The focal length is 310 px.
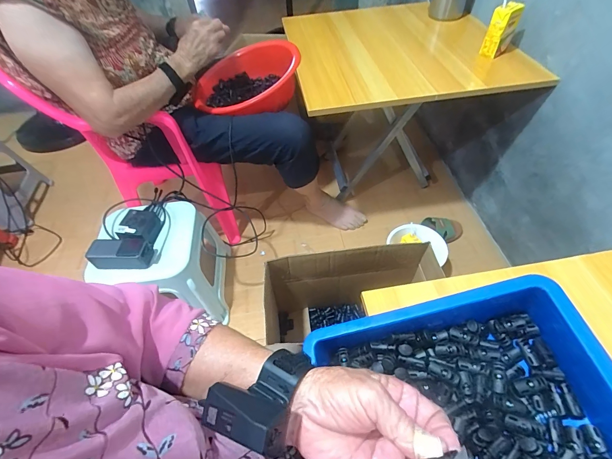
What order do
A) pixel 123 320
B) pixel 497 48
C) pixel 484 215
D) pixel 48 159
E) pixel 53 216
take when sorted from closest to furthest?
pixel 123 320
pixel 497 48
pixel 484 215
pixel 53 216
pixel 48 159

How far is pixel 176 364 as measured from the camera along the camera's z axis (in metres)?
0.30

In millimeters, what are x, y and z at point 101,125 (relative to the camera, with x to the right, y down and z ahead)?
(-449, -228, 687)

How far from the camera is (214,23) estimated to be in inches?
28.88

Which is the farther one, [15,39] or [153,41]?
[153,41]

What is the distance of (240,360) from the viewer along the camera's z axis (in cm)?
28.7

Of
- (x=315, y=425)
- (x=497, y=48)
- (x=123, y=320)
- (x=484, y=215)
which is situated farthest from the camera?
(x=484, y=215)

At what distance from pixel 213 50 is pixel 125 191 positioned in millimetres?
511

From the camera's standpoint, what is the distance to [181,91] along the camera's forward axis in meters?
0.80

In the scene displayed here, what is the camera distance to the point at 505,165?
3.155 ft

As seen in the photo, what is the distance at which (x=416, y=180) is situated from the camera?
126.2cm

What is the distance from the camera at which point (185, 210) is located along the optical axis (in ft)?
2.83

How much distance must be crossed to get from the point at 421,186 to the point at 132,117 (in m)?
1.02

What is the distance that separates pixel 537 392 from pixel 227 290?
33.44 inches

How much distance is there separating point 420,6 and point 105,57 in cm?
97.2

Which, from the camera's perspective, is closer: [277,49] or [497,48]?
[497,48]

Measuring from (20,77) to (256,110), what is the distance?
1.692 ft

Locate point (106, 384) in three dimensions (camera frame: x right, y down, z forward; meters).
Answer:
(-0.144, 0.112, 0.226)

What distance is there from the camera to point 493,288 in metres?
0.29

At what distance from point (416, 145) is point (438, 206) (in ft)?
1.19

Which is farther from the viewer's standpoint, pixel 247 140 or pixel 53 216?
pixel 53 216

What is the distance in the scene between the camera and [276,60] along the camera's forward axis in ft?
3.29

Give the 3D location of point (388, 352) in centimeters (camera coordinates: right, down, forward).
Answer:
(8.6, 12.8, 32.5)
